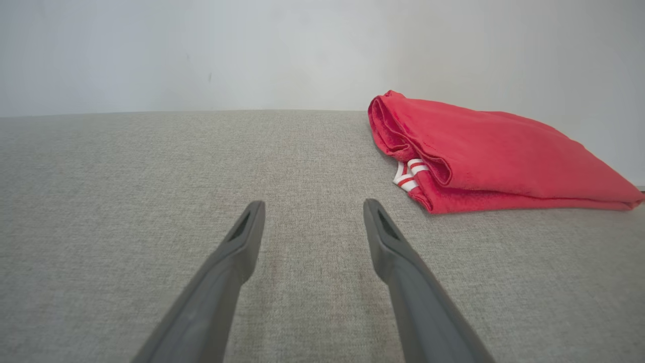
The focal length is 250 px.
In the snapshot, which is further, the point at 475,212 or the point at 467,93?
the point at 467,93

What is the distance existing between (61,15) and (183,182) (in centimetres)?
50.6

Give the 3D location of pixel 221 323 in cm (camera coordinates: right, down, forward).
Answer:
(-2.7, 3.4, 6.7)

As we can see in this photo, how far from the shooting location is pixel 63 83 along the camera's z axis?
1.499 feet

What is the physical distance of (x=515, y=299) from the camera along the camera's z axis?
0.422 ft

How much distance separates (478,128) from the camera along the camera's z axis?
0.697 feet

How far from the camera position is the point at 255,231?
93 mm

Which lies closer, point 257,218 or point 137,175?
point 257,218

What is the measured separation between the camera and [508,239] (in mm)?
158

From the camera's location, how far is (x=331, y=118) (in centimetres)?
31.0

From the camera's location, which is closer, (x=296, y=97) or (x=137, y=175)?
(x=137, y=175)

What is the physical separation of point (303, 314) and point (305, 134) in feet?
0.627

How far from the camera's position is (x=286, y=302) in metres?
0.122

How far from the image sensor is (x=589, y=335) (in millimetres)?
116

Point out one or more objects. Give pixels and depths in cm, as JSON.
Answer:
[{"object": "folded red white-striped garment", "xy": [494, 156], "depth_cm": 18.1}]

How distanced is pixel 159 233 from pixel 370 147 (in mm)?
190

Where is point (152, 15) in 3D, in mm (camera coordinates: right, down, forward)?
(-289, -317, 404)

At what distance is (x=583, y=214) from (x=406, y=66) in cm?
39.9
